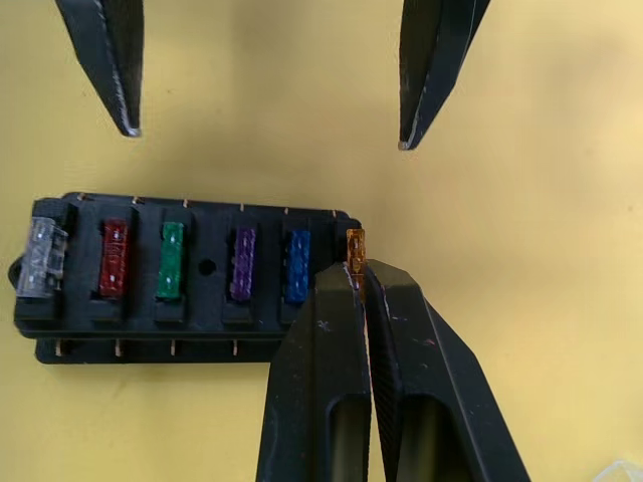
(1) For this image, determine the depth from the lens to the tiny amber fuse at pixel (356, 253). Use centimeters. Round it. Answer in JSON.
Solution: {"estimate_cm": 11}
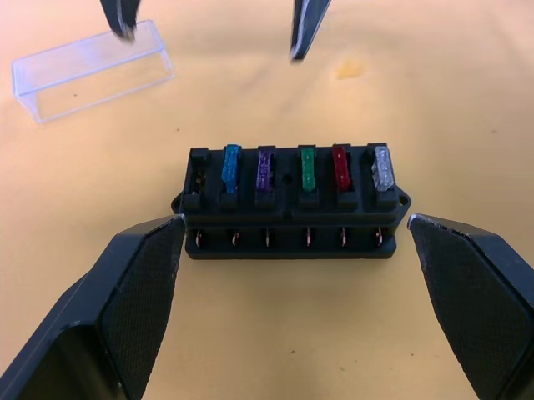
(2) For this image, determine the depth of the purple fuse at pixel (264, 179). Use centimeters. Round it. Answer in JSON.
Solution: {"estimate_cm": 13}
